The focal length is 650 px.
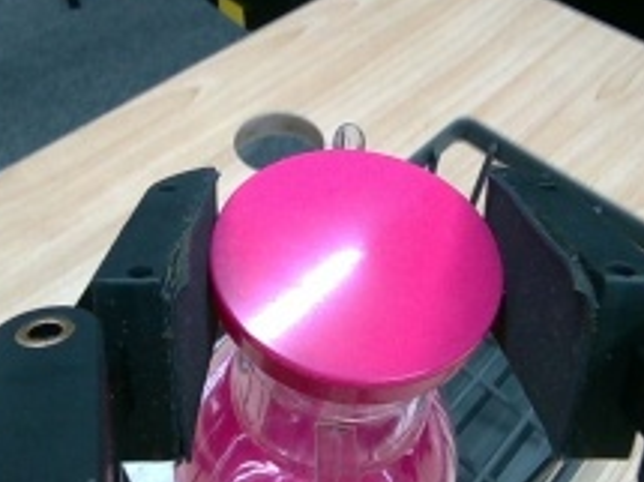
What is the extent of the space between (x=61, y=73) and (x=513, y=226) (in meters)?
1.414

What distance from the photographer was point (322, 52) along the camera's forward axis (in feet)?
1.362

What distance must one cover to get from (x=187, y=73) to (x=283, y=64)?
2.35 inches

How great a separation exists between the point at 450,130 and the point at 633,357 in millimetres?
154

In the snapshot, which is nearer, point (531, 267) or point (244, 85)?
point (531, 267)

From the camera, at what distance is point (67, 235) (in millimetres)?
313

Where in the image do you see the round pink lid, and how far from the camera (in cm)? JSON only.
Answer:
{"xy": [354, 267], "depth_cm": 8.5}

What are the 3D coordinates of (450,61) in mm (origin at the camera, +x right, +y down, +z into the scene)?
(83, -116, 417)

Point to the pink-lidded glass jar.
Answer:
(327, 366)

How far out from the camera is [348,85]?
1.299ft

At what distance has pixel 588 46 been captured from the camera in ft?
1.431

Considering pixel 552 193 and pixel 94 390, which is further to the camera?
pixel 552 193

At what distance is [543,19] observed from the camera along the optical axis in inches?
17.76

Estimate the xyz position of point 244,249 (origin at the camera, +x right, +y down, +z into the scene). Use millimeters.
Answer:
(-10, 1, 86)

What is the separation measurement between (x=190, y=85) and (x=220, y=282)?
0.326m

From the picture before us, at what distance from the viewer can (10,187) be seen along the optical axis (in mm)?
330

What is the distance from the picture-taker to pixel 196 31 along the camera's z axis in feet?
4.774

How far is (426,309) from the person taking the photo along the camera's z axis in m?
0.083

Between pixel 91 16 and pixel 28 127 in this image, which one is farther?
pixel 91 16
